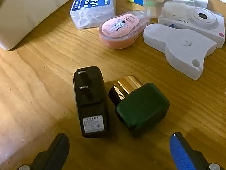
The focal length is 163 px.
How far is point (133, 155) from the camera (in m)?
0.14
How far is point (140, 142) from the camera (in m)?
0.14
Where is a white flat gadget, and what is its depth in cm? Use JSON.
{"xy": [180, 51], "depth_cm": 15.8}
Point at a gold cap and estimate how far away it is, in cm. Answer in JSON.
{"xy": [126, 86], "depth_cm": 13.0}
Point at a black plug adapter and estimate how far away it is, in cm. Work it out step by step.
Pixel: (91, 103)
Edges: (87, 66), (95, 138)
Span in the image = sqrt((95 - 87)**2 + (138 - 66)**2) = 72 px
Physical span ~ 6.0 cm
Distance = focal length * physical span / span in the image = 163 * 6.0 / 72 = 13.6 cm
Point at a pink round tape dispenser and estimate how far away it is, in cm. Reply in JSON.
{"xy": [120, 32], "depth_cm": 18.0}
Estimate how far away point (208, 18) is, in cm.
17.1
